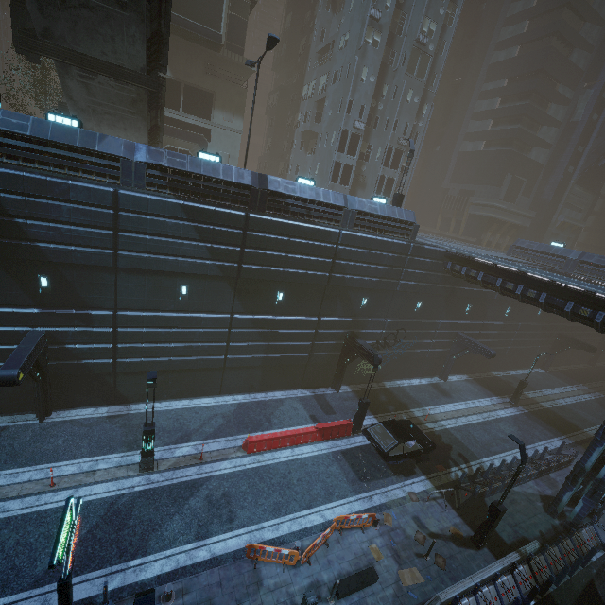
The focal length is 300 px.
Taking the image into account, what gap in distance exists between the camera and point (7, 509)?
1155cm

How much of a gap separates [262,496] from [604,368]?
173 feet

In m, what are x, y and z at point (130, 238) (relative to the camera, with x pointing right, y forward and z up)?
(-8.21, 14.48, 3.05)

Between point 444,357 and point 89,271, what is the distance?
28508 mm

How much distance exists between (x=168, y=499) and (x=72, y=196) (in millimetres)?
13752

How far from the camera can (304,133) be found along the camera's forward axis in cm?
3925

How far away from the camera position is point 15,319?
45.5 feet

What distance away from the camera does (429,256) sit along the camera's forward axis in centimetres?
2269

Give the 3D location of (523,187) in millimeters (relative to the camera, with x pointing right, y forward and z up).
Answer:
(32790, 44938, 17062)

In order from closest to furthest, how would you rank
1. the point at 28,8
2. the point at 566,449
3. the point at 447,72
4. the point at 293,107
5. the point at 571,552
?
1. the point at 28,8
2. the point at 571,552
3. the point at 566,449
4. the point at 293,107
5. the point at 447,72

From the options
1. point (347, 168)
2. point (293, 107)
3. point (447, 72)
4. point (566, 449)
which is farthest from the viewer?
point (447, 72)

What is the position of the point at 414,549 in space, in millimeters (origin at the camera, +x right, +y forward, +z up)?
(4947, 13359, -10917)

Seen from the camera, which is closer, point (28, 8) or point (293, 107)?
point (28, 8)

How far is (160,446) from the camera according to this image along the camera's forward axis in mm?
15539

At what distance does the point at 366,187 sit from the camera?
35.7 meters

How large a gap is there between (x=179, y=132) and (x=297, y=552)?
34.2 meters

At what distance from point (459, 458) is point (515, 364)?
69.8ft

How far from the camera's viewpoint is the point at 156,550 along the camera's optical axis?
37.1ft

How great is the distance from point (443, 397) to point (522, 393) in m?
10.3

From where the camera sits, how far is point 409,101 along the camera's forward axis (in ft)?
106

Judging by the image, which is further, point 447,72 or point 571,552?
point 447,72

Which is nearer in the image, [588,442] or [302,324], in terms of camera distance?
[302,324]

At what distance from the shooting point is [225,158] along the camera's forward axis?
32.2 meters
